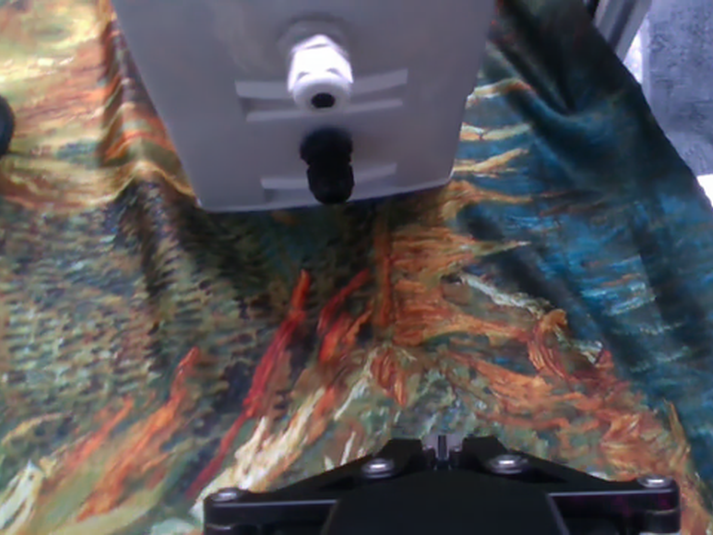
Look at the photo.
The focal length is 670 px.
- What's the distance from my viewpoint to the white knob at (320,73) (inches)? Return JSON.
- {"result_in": 11.3}
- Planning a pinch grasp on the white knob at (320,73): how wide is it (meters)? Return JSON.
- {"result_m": 0.027}
